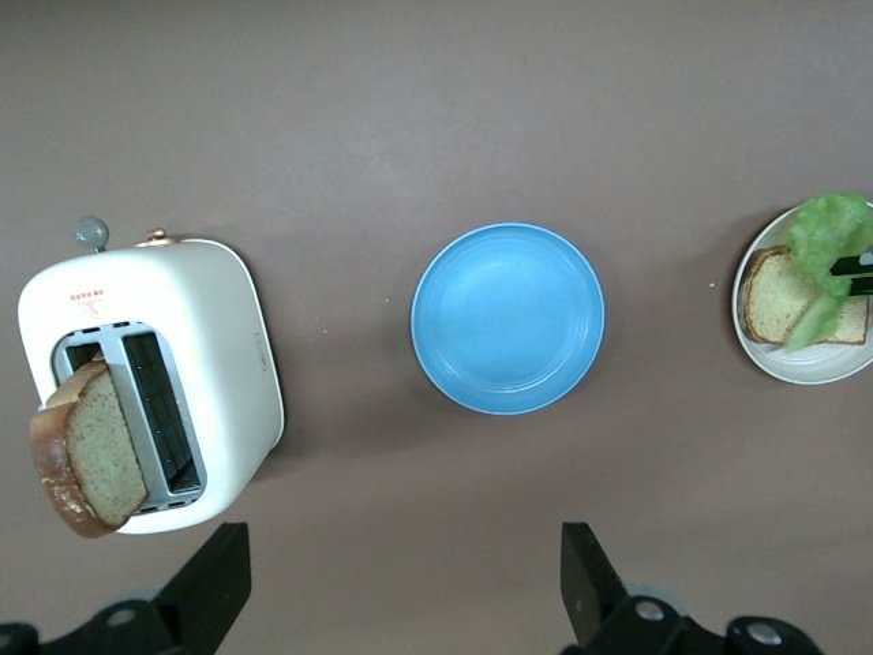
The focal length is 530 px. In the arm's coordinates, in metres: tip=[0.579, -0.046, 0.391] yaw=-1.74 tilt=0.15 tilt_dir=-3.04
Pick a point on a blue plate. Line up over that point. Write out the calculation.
Blue plate: at (508, 306)
Where the gripper would land: (415, 309)
Gap right in the picture ≈ 0.097 m
Gap up in the picture ≈ -0.003 m
Picture right, in the arm's axes = (cos(yaw), sin(yaw)) = (cos(-1.74), sin(-1.74)) = (-0.168, -0.986)
Picture up, in the arm's axes = (-sin(yaw), cos(yaw)) = (0.986, -0.168)
Move = gap right * picture right + gap up * picture up = 0.097 * (-0.168, -0.986) + (-0.003) * (0.986, -0.168) = (-0.019, -0.095) m
New position = tip + move = (0.579, -0.046) + (-0.019, -0.095) = (0.560, -0.141) m
Distance to move = sqrt((-0.019)^2 + (-0.095)^2) = 0.097 m
Lined up before moving (within 0.02 m)? 0.097 >= 0.02, so no
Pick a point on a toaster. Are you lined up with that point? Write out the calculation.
Toaster: at (168, 306)
Where the gripper would land: (415, 309)
Gap right in the picture ≈ -0.177 m
Gap up in the picture ≈ 0.034 m
Picture right, in the arm's axes = (cos(yaw), sin(yaw)) = (cos(-1.74), sin(-1.74)) = (-0.168, -0.986)
Picture up, in the arm's axes = (-sin(yaw), cos(yaw)) = (0.986, -0.168)
Move = gap right * picture right + gap up * picture up = -0.177 * (-0.168, -0.986) + 0.034 * (0.986, -0.168) = (0.063, 0.169) m
New position = tip + move = (0.579, -0.046) + (0.063, 0.169) = (0.642, 0.123) m
Distance to move = sqrt(0.063^2 + 0.169^2) = 0.180 m
Lined up (within 0.02 m)? 0.180 >= 0.02, so no
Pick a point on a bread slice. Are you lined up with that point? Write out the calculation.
Bread slice: at (83, 450)
Where the gripper would land: (415, 309)
Gap right in the picture ≈ -0.217 m
Gap up in the picture ≈ -0.050 m
Picture right, in the arm's axes = (cos(yaw), sin(yaw)) = (cos(-1.74), sin(-1.74)) = (-0.168, -0.986)
Picture up, in the arm's axes = (-sin(yaw), cos(yaw)) = (0.986, -0.168)
Move = gap right * picture right + gap up * picture up = -0.217 * (-0.168, -0.986) + (-0.050) * (0.986, -0.168) = (-0.013, 0.222) m
New position = tip + move = (0.579, -0.046) + (-0.013, 0.222) = (0.566, 0.176) m
Distance to move = sqrt((-0.013)^2 + 0.222^2) = 0.222 m
Lined up (within 0.02 m)? 0.222 >= 0.02, so no
